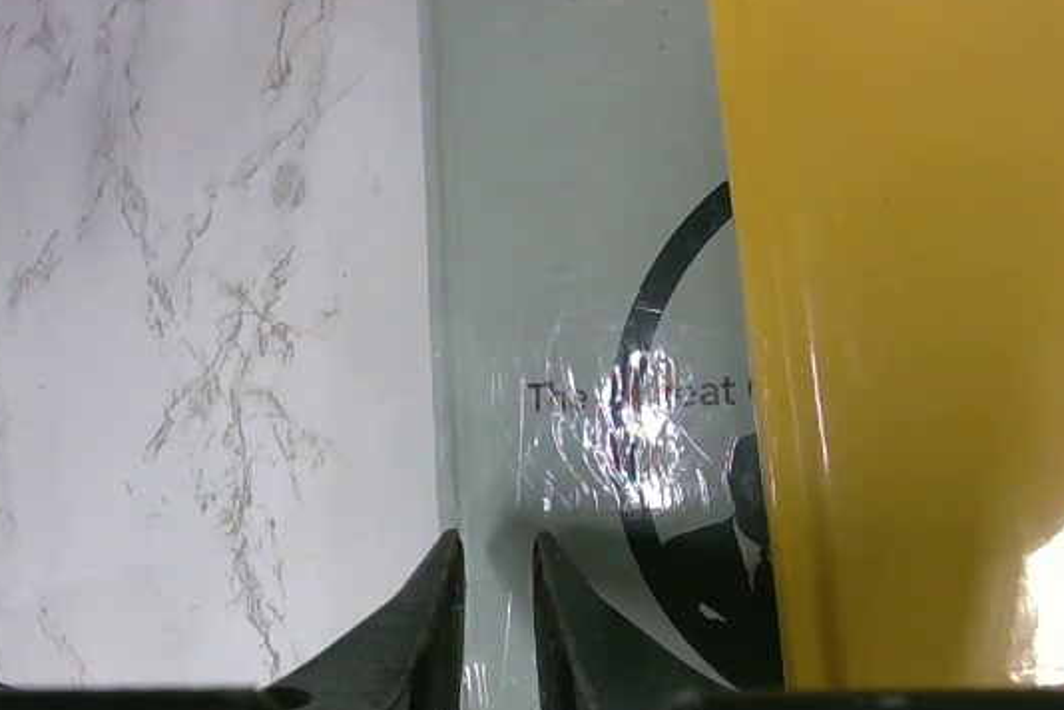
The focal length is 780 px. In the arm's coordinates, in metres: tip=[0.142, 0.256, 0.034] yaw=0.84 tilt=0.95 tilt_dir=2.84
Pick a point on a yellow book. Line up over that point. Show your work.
Yellow book: at (939, 116)
Going straight down, the gripper lands at: (522, 540)
Offset right in the picture ≈ 0.074 m
Offset up in the picture ≈ 0.065 m
Picture right, in the arm's axes = (cos(yaw), sin(yaw)) = (cos(0.84), sin(0.84)) = (0.667, 0.745)
Picture up, in the arm's axes = (-sin(yaw), cos(yaw)) = (-0.745, 0.667)
Move = offset right · picture right + offset up · picture up = 0.074 · (0.667, 0.745) + 0.065 · (-0.745, 0.667) = (0.001, 0.098) m
Goal = tip + move = (0.142, 0.256) + (0.001, 0.098) = (0.143, 0.354) m
Length of the move = √(0.001² + 0.098²) = 0.098 m
Lined up before the move (within 0.02 m)? 0.098 ≥ 0.02, so no
